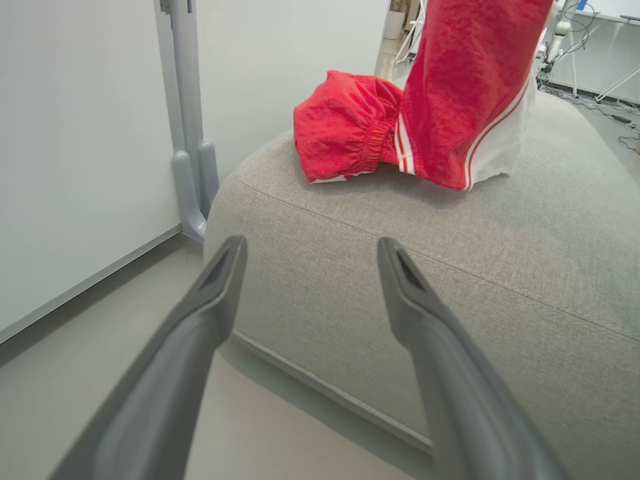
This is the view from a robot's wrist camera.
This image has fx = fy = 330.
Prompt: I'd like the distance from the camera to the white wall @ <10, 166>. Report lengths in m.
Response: approx. 0.372 metres

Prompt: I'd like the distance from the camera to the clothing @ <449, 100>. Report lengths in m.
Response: approx. 0.289 metres

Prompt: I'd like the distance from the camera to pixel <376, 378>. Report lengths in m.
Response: approx. 0.363 metres

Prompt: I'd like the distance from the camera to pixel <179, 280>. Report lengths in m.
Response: approx. 0.659 metres

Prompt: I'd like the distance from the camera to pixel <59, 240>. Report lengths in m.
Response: approx. 0.465 metres

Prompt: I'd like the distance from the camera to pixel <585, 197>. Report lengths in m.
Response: approx. 0.379 metres

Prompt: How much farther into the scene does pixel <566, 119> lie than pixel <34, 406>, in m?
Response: approx. 0.252 metres

